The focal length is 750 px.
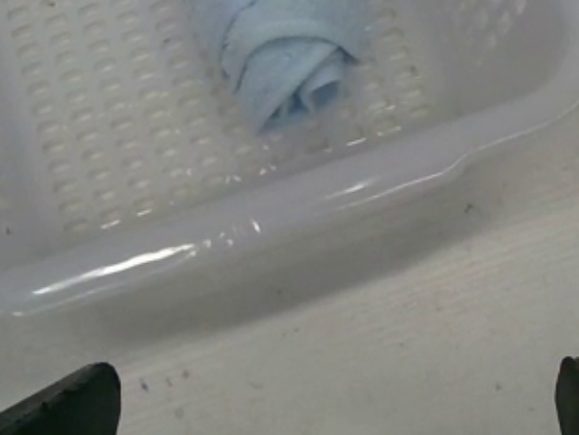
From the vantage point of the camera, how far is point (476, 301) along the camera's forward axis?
312 millimetres

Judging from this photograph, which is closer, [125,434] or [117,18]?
[125,434]

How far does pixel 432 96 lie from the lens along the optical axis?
12.97 inches

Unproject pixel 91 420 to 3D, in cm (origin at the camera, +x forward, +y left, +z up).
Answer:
(13.7, 3.5, -3.6)

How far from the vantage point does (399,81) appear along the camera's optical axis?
334 millimetres

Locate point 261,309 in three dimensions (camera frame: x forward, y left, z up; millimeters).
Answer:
(323, 11, -40)

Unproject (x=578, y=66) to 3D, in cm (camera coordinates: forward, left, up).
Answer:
(22.0, -8.8, 4.6)

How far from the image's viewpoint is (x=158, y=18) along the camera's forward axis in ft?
1.157

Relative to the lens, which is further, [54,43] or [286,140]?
[54,43]

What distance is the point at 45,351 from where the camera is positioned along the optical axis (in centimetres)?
33.2

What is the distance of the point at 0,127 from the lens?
0.353m

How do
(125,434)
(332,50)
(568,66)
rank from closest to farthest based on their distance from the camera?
(568,66)
(332,50)
(125,434)

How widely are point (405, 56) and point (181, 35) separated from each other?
0.102 m

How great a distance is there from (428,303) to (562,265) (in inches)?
2.37

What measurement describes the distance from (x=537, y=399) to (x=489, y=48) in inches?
5.70

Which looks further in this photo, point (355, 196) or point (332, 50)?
point (332, 50)

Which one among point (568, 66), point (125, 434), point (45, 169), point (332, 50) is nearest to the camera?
point (568, 66)

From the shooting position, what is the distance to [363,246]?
32.3 centimetres

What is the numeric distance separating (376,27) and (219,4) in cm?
9.4

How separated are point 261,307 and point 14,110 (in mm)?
144

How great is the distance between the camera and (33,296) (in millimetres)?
230

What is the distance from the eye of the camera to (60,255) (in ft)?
0.775

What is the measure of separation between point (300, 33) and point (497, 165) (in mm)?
114
